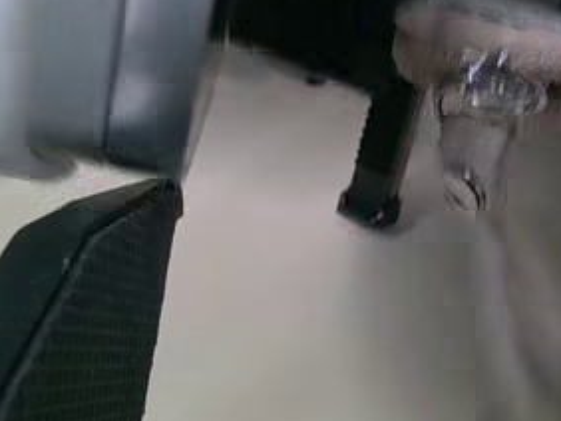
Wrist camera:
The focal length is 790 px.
From the viewpoint of this photo, point (42, 136) is 0.09 m away.
Between point (124, 227) and point (468, 418), the nearer to the camera turns out to be point (124, 227).
The estimated depth of point (178, 128) from the camera is 0.09 m.
From the camera's viewpoint, the closer of point (327, 16) and point (100, 110) is point (100, 110).
